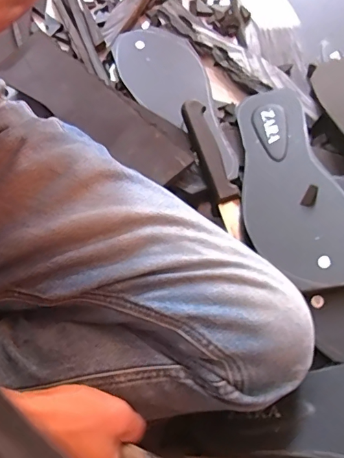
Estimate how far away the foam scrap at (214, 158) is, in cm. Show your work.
Edges: (187, 100), (228, 201)
Real size ≈ 11.8 cm
Size in the image = √((228 − 187)² + (201 − 100)²) = 109 px
Focal length ≈ 430 px
Distance = focal length × real size ÷ size in the image = 430 × 11.8 ÷ 109 = 46.6 cm
